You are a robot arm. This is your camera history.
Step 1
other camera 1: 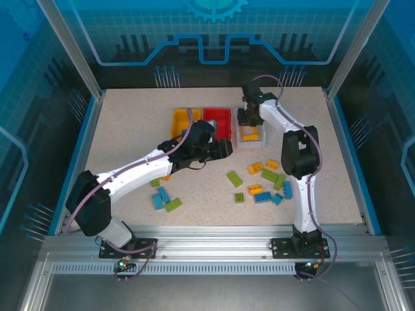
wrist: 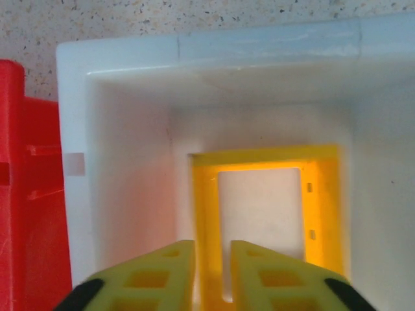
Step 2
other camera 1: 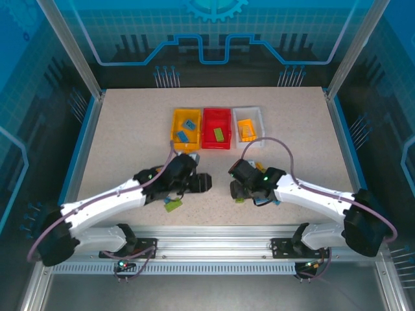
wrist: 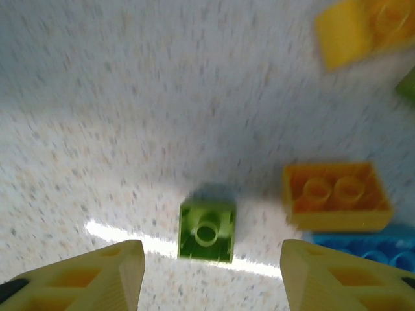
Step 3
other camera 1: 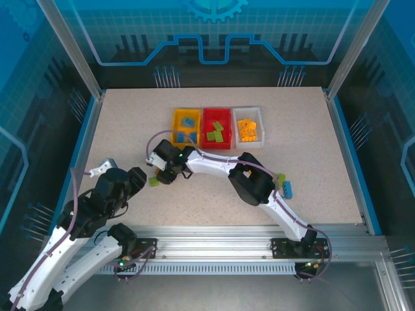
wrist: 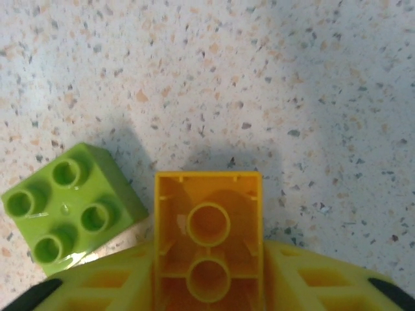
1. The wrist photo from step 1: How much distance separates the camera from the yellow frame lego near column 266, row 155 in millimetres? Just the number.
107
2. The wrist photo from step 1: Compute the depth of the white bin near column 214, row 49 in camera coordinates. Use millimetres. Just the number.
66
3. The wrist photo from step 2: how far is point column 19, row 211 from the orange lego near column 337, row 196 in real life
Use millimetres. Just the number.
209
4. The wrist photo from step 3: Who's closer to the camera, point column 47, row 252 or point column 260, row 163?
point column 47, row 252
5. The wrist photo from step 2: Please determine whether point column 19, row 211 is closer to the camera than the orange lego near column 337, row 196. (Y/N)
N
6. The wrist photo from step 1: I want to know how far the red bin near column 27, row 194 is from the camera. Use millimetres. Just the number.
81
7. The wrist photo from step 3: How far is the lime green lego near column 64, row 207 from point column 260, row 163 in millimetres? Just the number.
69
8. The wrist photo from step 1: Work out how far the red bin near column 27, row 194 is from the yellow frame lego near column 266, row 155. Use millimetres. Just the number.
88
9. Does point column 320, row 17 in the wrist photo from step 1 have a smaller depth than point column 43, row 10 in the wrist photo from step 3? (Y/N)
N
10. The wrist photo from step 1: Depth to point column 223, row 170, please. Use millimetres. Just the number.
143
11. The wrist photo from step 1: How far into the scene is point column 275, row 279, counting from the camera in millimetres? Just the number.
71
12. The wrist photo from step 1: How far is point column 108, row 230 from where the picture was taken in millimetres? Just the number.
85
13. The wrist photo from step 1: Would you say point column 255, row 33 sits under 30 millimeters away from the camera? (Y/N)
N
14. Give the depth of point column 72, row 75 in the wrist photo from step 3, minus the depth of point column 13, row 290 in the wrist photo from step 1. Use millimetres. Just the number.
21
